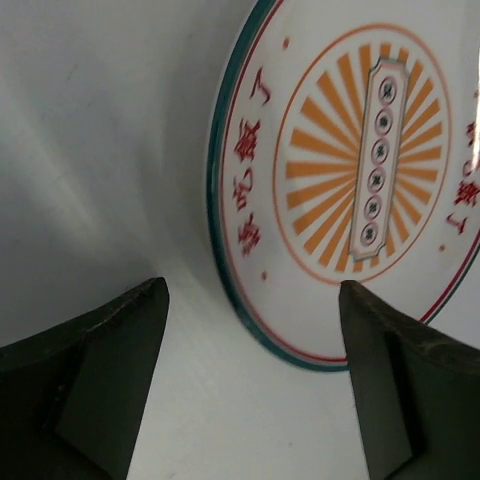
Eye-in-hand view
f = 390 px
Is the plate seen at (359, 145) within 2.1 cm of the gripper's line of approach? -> No
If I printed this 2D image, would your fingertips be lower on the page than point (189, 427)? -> No
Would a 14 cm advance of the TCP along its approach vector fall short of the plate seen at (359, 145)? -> No
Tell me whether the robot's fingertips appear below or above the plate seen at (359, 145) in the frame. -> Below
